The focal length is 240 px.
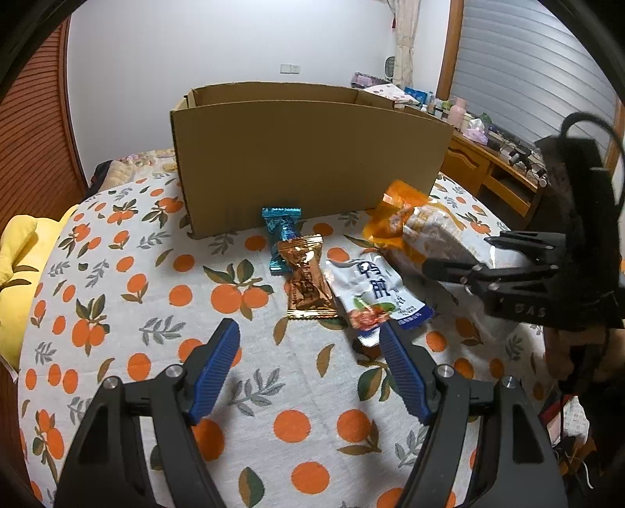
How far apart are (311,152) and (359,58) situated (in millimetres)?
2358

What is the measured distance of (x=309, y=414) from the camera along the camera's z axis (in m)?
0.12

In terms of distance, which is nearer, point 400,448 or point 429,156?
point 400,448

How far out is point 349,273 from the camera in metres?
0.18

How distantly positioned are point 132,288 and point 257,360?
125mm

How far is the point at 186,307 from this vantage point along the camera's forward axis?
0.16m

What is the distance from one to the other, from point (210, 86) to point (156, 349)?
36.3 cm

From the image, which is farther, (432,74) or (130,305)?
(432,74)

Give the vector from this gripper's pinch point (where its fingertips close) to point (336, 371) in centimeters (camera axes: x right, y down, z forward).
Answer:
(1.7, 3.6, 1.0)

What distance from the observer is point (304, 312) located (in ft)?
0.55

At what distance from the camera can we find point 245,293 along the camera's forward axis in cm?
17.5

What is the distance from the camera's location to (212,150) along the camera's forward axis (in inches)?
6.14

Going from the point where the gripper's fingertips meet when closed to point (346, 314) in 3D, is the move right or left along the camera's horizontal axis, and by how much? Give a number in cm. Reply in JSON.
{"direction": "right", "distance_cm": 2.6}

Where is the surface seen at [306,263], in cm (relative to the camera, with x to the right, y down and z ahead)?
(-0.4, 0.3, 18.1)

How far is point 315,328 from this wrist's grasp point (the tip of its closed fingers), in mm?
33

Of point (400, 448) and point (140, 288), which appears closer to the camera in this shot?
point (400, 448)

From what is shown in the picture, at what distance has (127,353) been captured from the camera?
0.402 ft

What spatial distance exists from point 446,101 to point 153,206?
2.04m

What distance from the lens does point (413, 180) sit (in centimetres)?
26.8

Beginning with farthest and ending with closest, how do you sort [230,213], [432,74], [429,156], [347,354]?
[432,74], [429,156], [230,213], [347,354]

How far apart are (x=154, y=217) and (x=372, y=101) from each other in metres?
0.38

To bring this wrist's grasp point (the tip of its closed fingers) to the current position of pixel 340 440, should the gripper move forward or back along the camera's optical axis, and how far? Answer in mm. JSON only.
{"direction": "back", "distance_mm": 23}

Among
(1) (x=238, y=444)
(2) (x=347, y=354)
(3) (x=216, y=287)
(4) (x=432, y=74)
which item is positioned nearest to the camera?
(1) (x=238, y=444)

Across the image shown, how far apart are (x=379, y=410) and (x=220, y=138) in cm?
21.4

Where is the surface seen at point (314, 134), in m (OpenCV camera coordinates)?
(0.003, -0.103, 0.179)

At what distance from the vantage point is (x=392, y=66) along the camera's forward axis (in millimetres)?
1650

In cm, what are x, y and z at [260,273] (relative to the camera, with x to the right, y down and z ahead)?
(-4.1, 1.1, 19.0)
